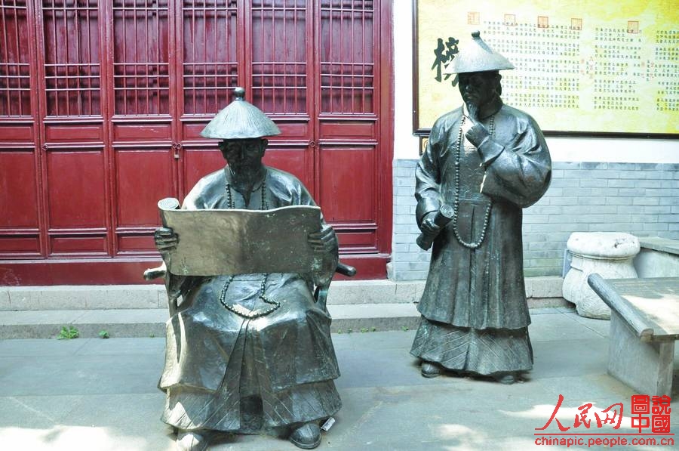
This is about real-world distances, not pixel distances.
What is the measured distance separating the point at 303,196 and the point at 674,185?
476 cm

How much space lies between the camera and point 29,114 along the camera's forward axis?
6207 mm

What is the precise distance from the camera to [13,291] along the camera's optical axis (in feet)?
19.7

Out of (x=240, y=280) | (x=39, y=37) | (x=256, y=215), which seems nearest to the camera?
(x=256, y=215)

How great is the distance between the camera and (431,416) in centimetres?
381

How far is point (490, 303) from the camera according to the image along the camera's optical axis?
4312 mm

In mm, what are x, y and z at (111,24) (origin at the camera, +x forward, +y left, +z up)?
(6074, 2251, 1979)

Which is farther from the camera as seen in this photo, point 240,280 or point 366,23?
point 366,23

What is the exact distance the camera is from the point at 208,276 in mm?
3795

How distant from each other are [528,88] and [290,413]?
4.43 metres

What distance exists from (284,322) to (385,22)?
12.9 ft

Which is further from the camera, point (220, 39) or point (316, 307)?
point (220, 39)

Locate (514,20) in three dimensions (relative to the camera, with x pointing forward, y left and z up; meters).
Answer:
(6.26, -1.78, 2.08)

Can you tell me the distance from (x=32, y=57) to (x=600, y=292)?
560 cm

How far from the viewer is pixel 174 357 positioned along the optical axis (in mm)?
3486

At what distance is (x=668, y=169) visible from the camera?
6672 millimetres

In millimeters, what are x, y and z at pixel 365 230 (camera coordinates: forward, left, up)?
(6453, -273, -47)

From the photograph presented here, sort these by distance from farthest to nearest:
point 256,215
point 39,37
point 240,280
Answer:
1. point 39,37
2. point 240,280
3. point 256,215

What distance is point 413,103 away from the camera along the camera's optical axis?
615 centimetres

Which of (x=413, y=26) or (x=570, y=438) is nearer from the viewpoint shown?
(x=570, y=438)

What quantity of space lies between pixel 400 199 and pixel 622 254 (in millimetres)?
2271

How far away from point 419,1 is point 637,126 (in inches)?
106

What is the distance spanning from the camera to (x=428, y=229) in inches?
169
